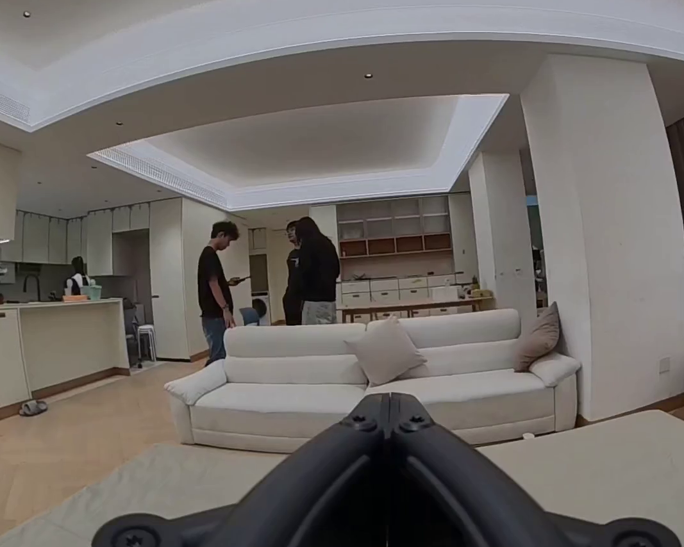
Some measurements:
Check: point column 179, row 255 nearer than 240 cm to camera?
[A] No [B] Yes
[A]
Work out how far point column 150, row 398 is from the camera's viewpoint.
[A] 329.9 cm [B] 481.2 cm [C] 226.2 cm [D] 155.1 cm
[A]
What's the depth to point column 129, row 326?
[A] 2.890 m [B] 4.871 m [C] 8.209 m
[B]
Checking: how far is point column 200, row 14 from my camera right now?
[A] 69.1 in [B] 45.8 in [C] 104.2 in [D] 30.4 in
[A]
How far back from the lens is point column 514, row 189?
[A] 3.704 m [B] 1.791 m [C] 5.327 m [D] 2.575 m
[A]
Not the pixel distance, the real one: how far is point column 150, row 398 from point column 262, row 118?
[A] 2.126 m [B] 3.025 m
[B]
